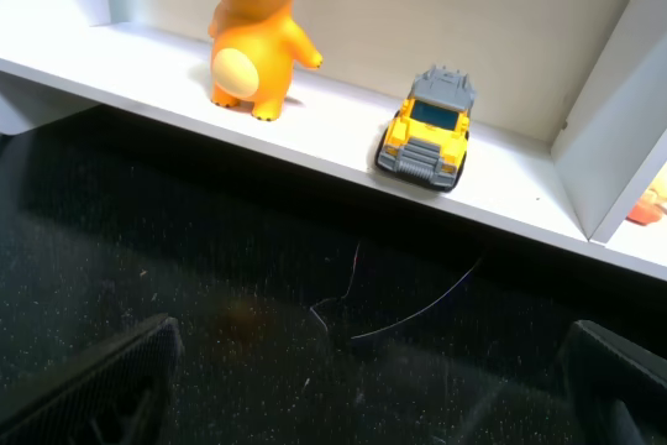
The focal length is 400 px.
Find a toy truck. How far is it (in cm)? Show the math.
Position in the image: (423, 147)
Edge pixels: (398, 112), (467, 138)
Span in the image = √((467 − 398)² + (138 − 112)²) = 74 px
Actual span ≈ 5.1 cm
Distance = focal length × actual span / span in the image = 400 × 5.1 / 74 = 27.6 cm
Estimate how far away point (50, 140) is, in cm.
41.9
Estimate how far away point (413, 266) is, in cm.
36.9
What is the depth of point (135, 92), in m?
0.333
